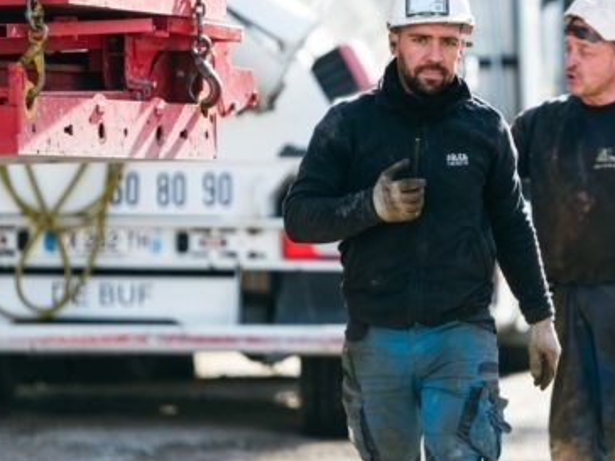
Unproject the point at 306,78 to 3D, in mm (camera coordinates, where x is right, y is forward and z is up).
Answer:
(-4, 21297, 635)

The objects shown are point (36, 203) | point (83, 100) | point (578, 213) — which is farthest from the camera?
point (36, 203)

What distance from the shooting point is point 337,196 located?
45.1 ft

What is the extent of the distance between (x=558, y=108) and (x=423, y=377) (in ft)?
8.37

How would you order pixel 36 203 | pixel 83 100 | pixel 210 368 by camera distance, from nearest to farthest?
pixel 83 100
pixel 36 203
pixel 210 368

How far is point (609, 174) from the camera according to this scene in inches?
619

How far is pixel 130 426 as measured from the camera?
23.8 metres

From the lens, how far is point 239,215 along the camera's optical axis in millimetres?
21746

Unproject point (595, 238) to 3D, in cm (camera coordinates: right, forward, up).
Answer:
(89, 1573, -3)

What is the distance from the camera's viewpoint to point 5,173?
21593 mm

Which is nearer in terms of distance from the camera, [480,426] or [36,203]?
[480,426]

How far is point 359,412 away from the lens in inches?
543

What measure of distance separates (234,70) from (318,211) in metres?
0.93

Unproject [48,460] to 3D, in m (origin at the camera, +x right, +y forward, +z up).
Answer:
(-1.09, 21.51, -0.97)

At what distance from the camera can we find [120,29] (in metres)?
12.7

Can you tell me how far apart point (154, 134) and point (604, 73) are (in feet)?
9.13

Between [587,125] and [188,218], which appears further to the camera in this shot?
[188,218]

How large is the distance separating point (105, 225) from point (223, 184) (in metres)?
0.54

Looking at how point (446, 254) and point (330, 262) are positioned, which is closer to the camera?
point (446, 254)

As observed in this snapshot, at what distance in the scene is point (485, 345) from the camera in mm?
13738

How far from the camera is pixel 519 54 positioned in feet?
90.2

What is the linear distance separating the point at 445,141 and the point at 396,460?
87cm

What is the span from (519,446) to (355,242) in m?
9.06
